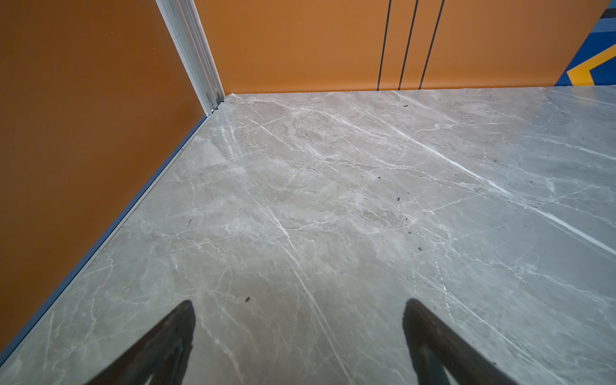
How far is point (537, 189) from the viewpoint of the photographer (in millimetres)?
211

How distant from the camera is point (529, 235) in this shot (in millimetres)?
183

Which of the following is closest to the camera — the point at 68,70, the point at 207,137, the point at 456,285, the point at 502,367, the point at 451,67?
the point at 502,367

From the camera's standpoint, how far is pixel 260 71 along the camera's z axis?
43.0 centimetres

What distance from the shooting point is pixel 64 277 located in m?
0.234

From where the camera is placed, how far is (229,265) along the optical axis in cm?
19.4

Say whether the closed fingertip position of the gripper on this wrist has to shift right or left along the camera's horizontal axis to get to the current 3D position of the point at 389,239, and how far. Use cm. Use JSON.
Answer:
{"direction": "right", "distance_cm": 7.9}

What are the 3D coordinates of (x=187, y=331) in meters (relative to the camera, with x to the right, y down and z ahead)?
(-0.047, 0.054, 0.088)

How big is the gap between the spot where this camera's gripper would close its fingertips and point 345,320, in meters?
0.079

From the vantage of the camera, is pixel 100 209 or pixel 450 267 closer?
pixel 450 267

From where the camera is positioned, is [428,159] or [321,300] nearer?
[321,300]

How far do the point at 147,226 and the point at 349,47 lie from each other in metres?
0.392

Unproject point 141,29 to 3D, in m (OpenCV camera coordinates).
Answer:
(-0.236, -0.220, 0.317)

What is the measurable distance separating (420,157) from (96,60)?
407 mm

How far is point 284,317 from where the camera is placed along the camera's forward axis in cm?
16.1

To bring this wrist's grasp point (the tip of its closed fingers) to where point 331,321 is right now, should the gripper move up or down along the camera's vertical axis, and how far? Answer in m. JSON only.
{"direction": "down", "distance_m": 0.039}

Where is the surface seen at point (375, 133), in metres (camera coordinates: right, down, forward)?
(0.101, -0.072, 0.300)

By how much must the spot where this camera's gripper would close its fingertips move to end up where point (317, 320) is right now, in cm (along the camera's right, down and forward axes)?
(1.2, 3.9, 6.4)

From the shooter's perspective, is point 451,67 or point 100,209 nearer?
point 100,209

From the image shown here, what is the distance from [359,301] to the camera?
0.535 ft

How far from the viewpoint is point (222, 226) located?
0.223 meters

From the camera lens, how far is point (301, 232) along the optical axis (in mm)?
209

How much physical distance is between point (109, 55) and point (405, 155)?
393 mm

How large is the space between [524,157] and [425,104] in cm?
14.3

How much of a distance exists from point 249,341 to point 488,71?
1.625ft

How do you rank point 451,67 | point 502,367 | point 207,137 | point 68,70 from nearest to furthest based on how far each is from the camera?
point 502,367 → point 68,70 → point 207,137 → point 451,67

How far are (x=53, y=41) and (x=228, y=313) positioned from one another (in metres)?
0.312
